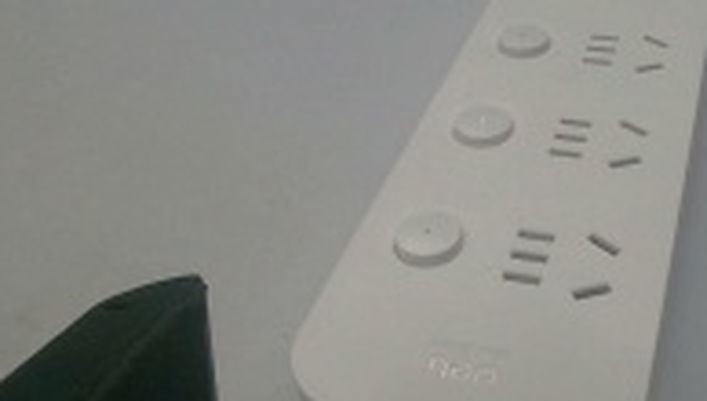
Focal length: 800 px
**Does the power strip seen at <530, 191> fall at a range of less than 0.08 metres from the camera?**
No

**What's the depth to the spot at pixel <628, 12>, in m?**
Around 0.227 metres

**What distance is the spot at pixel <617, 202> from the camera at, in m?**
Around 0.167 metres

**Say how far the power strip seen at <530, 191> is from the spot at pixel <628, 12>. I need it in m.**
Around 0.085 metres

**Depth reading at the spot at pixel <114, 351>, in m?**
Around 0.079 metres

**Is it the case that the spot at pixel <657, 20> lies farther from the camera than the spot at pixel <417, 114>?**
No

**I'd like the distance from the camera to the spot at pixel <220, 264>. I need it in m.**
Around 0.221 metres

**Can you tell how far the spot at pixel <526, 82> is from the camera, in m?**
Around 0.208 metres

